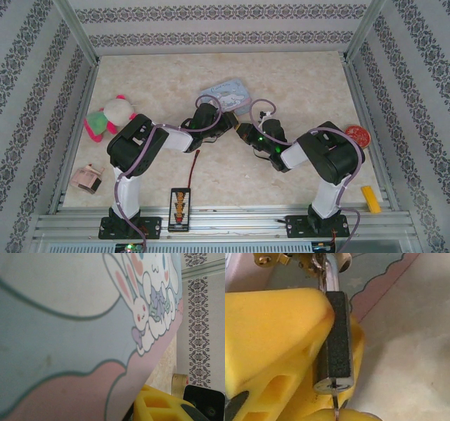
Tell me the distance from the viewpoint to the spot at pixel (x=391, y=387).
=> roughly 0.143m
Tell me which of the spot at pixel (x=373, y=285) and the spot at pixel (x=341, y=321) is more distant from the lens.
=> the spot at pixel (x=373, y=285)
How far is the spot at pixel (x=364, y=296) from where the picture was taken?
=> roughly 0.150m
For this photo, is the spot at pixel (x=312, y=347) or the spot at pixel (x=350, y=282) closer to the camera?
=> the spot at pixel (x=312, y=347)
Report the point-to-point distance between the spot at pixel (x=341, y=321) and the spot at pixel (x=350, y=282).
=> roughly 0.043m
